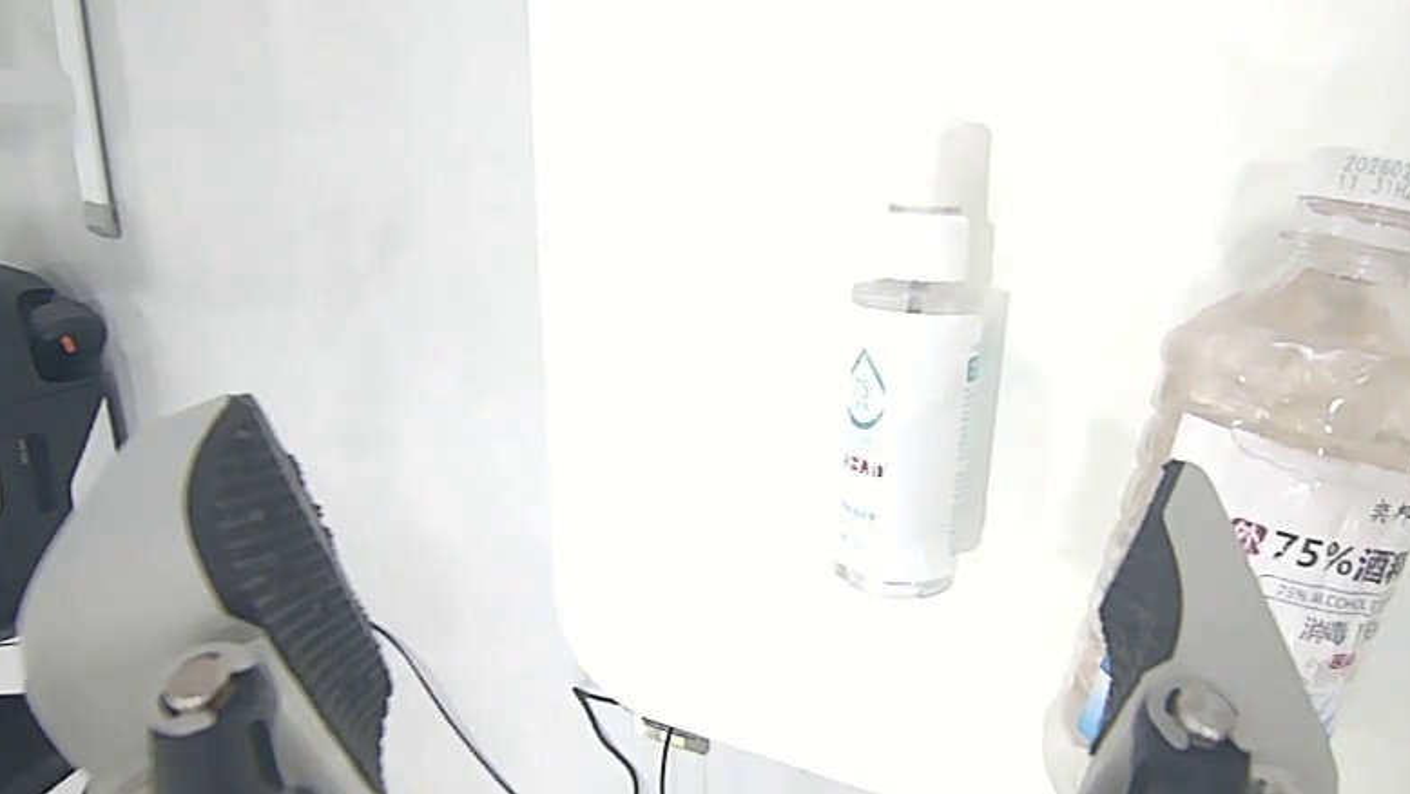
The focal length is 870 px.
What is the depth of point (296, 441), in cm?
142.3
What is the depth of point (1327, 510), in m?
0.185
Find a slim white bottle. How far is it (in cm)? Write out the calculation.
Location: (917, 321)
Opposite edges: (891, 597), (930, 149)
Size in pixels = √((930 - 891)² + (597 - 149)²) = 450 px
Real size ≈ 13.8 cm
Distance from the camera = focal length × real size / size in pixels = 870 × 13.8 / 450 = 26.7 cm
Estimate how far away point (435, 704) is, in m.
1.410
